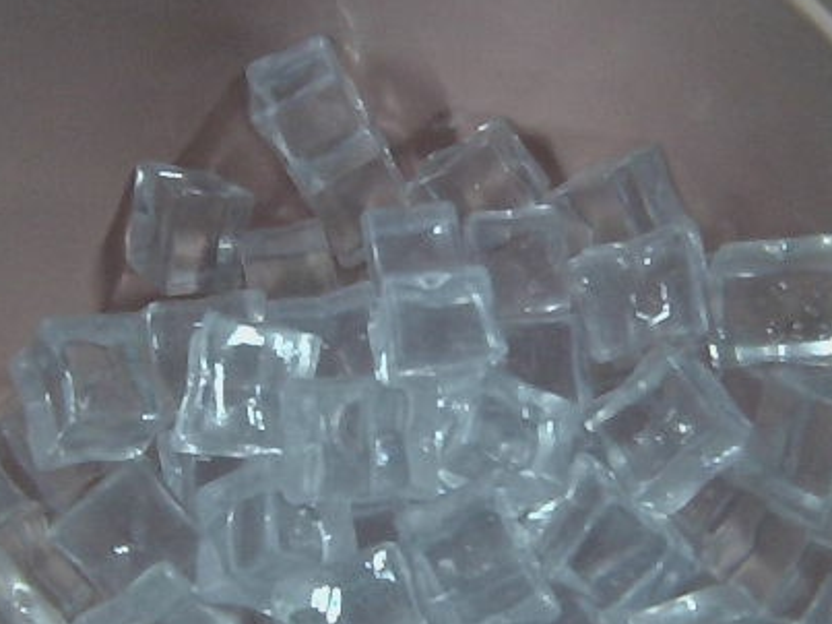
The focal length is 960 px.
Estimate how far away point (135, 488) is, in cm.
17.6
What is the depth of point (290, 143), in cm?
19.6
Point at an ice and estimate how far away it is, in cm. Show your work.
Pixel: (186, 213)
Edges: (129, 224), (230, 238)
Apparent span = √((230 − 129)² + (238 − 224)²) = 102 px
Real span ≈ 2.1 cm
Depth = focal length × real span / apparent span = 960 × 2.1 / 102 = 19.8 cm
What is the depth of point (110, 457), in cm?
17.8
